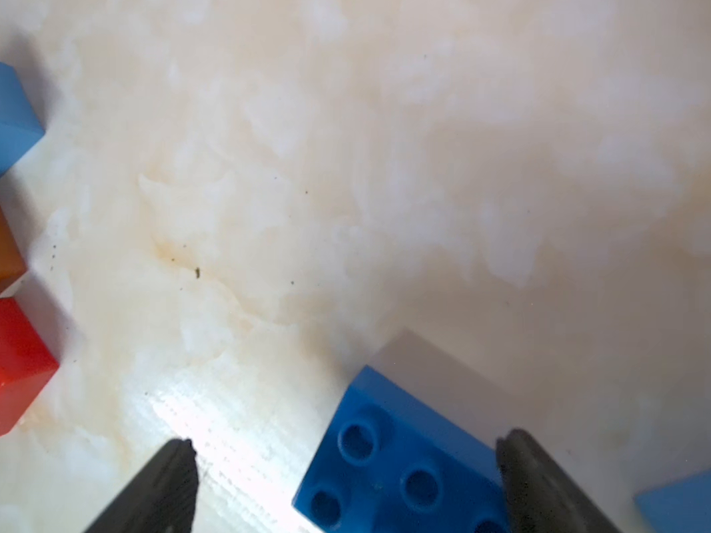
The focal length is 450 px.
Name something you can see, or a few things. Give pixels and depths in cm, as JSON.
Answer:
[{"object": "blue brick", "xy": [409, 488], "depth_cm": 10.9}]

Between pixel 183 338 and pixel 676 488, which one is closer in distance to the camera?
pixel 676 488

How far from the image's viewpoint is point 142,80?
0.493 feet

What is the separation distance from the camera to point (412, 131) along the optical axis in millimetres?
129

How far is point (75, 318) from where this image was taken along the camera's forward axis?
0.514 ft

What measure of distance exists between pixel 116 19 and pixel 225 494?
15.4 centimetres

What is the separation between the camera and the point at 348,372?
13.4 cm

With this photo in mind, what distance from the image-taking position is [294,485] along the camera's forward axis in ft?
0.452

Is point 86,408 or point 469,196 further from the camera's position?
point 86,408

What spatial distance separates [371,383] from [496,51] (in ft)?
0.305

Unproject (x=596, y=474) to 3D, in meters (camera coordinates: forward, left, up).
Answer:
(0.119, -0.060, -0.047)

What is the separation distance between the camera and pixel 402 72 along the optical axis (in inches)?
5.10

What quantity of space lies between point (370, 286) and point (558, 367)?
53mm

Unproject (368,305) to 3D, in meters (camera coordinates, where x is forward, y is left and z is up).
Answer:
(0.132, -0.004, -0.010)

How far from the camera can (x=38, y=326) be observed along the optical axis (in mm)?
161

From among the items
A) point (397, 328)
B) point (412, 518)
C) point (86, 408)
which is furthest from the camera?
point (86, 408)

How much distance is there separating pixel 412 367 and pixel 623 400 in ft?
0.174

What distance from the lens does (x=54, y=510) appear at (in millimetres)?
158
